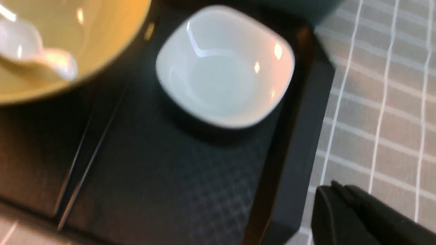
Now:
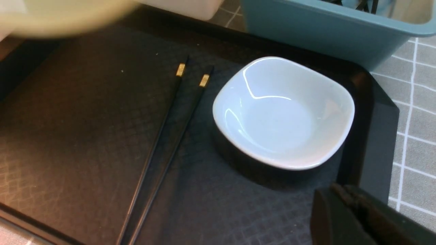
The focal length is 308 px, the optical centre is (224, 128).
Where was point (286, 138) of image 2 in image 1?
[229, 96]
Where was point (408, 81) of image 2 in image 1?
[350, 38]
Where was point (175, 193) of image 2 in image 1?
[118, 150]
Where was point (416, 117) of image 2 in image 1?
[351, 76]
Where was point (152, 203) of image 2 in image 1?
[94, 161]
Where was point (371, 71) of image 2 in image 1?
[317, 26]
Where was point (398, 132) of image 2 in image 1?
[332, 91]
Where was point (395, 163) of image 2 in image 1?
[326, 121]
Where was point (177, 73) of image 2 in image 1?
hidden
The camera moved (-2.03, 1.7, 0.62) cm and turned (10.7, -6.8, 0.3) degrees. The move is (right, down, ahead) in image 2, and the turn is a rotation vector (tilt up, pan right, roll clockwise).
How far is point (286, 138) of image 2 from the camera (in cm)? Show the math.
Same point in image 1: (229, 96)
Lens distortion: small
With the camera's turn undone = (229, 96) rotated by (-10.7, 6.8, -0.3) degrees = (266, 154)
Disparity in x = 266 - 286 = -20 px
Pixels from centre = 266 - 224 = 42 px
Depth = (focal length · move right - pixels from centre · move ahead) / disparity = (308 · (-2.03) - 42 · 0.62) / (-20) = (-625.24 - 26.04) / (-20) = -651.28 / (-20) = 32.6 cm
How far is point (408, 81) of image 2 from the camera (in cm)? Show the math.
Same point in image 1: (350, 38)
Lens distortion: small
With the camera's turn undone = (350, 38) rotated by (-10.7, 6.8, -0.3) degrees = (389, 94)
Disparity in x = 389 - 408 = -19 px
Pixels from centre = 389 - 224 = 165 px
Depth = (focal length · move right - pixels from centre · move ahead) / disparity = (308 · (-2.03) - 165 · 0.62) / (-19) = (-625.24 - 102.3) / (-19) = -727.54 / (-19) = 38.3 cm
